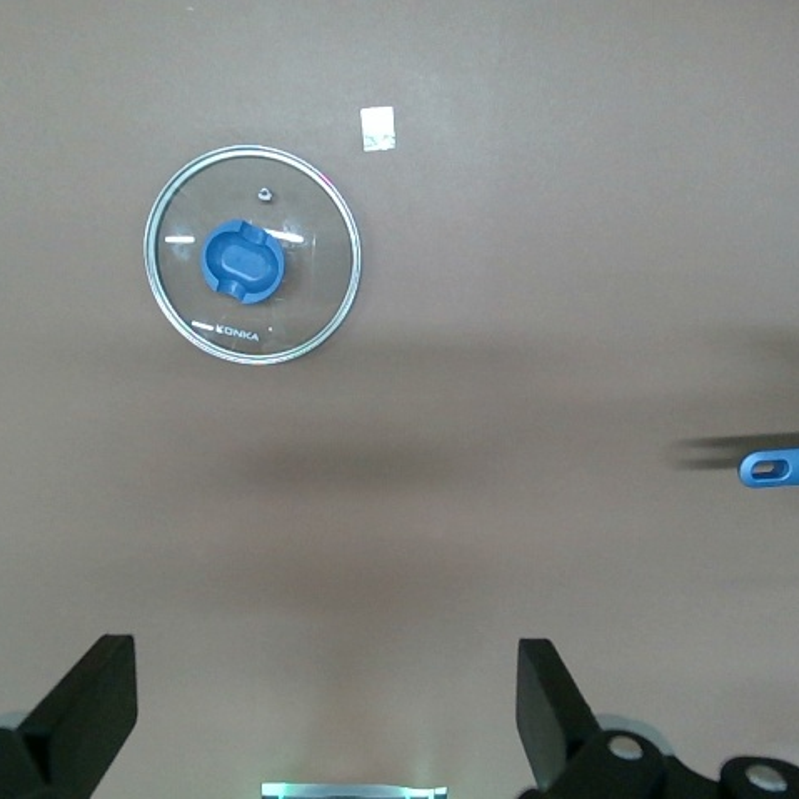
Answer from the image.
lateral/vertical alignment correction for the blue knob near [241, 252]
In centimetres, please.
left: 8.6, up: 14.7
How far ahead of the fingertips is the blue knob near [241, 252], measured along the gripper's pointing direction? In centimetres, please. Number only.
32.5
